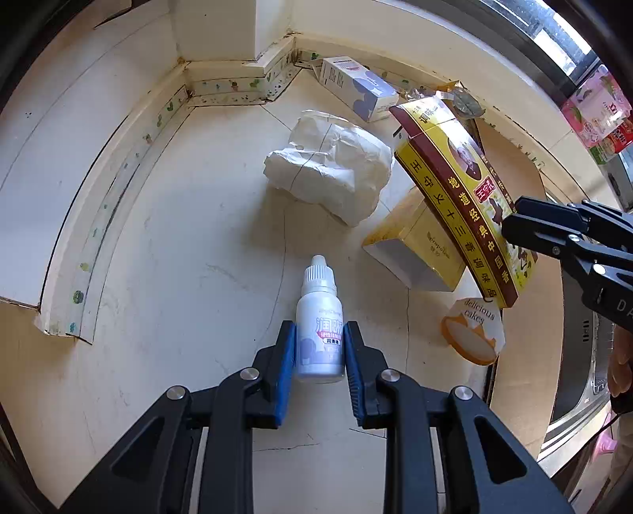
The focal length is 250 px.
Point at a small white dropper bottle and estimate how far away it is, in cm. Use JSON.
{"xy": [317, 305], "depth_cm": 11.6}
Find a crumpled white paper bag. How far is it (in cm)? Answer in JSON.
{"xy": [332, 166], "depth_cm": 13.5}
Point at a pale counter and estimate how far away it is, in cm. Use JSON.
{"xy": [198, 257], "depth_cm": 15.4}
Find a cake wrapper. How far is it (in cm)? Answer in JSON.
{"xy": [473, 332], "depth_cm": 12.0}
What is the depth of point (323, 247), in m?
0.168
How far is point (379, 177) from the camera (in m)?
0.142
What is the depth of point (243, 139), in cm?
18.5
